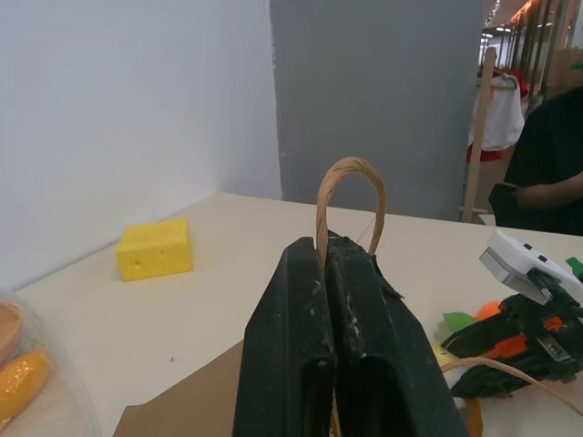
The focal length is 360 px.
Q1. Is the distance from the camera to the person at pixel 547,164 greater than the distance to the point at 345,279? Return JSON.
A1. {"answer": true}

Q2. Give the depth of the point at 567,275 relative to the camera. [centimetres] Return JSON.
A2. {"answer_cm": 23.4}

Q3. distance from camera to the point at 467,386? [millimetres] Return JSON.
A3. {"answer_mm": 277}

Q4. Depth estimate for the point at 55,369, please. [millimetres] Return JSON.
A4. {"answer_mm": 368}

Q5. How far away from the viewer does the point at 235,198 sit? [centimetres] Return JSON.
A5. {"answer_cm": 85.1}

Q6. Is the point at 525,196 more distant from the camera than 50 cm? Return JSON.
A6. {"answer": true}

